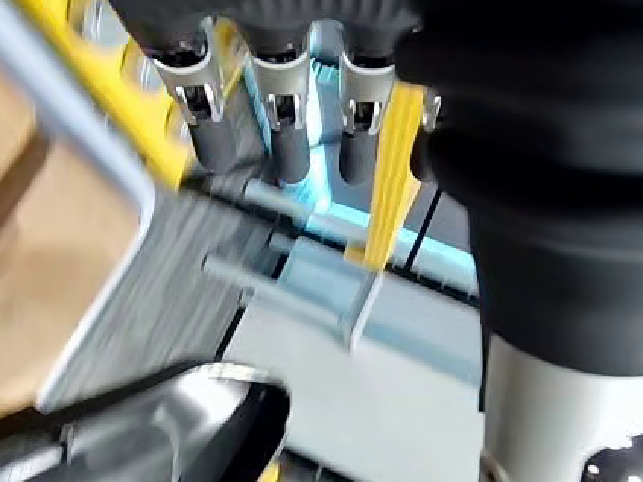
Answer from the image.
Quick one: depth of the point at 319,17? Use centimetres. 8.1
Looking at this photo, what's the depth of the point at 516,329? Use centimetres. 7.8
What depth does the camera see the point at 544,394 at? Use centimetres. 8.1
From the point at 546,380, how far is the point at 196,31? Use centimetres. 10.0
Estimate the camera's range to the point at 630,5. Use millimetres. 46
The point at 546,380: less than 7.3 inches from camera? Yes
